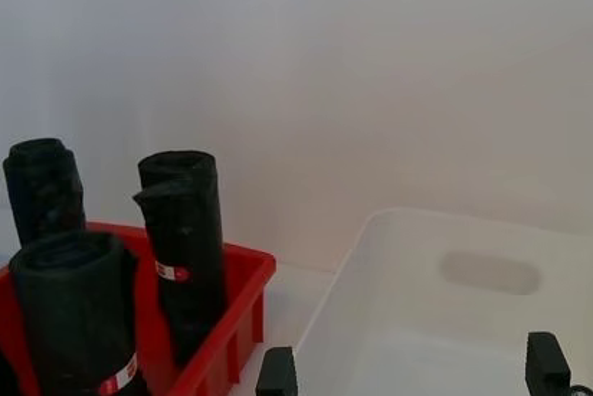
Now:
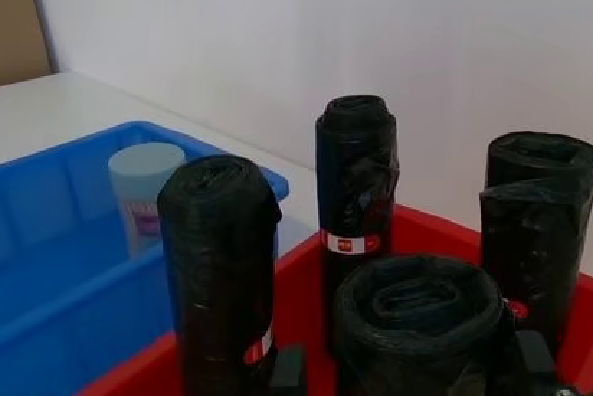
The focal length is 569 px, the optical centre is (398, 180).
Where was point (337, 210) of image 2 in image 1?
[32, 228]
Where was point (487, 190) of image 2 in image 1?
[140, 193]
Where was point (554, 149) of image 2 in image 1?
[185, 160]
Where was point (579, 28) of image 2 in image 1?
[225, 74]
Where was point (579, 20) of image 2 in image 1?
[224, 69]
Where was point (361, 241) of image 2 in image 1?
hidden
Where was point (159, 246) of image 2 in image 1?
out of view
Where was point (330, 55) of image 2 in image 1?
[25, 106]
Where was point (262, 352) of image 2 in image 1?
out of view
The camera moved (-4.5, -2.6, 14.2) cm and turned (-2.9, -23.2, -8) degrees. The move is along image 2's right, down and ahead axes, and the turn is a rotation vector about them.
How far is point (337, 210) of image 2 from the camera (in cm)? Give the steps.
In image 1: (32, 228)
Lens distortion: small
With the camera's turn undone = (32, 228) rotated by (2.9, 23.2, 8) degrees = (301, 165)
Parallax in y = 165 − 210 = -45 px
Pixels from centre = 165 − 180 = -15 px
Depth = (focal length × move down − pixels from centre × move ahead) / parallax = (569 × (-2.6) − (-15) × 14.2) / (-45) = (-1479.4 − (-213)) / (-45) = -1266.4 / (-45) = 28.1 cm
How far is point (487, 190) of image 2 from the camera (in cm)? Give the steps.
In image 1: (140, 193)
Lens distortion: small
With the camera's turn undone = (140, 193) rotated by (2.9, 23.2, 8) degrees = (388, 146)
Parallax in x = 388 − 487 = -99 px
Pixels from centre = 388 − 398 = -10 px
Depth = (focal length × move right − pixels from centre × move ahead) / parallax = (569 × (-4.5) − (-10) × 14.2) / (-99) = (-2560.5 − (-142)) / (-99) = -2418.5 / (-99) = 24.4 cm
